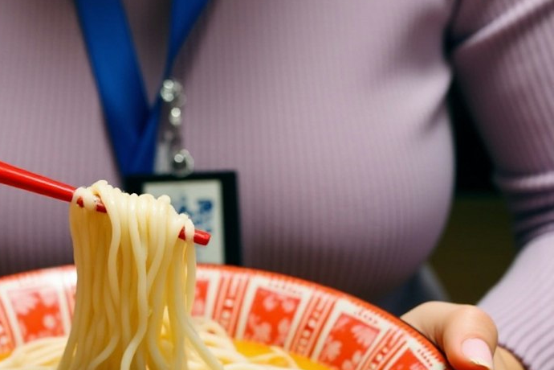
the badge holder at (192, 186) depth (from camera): 55 centimeters
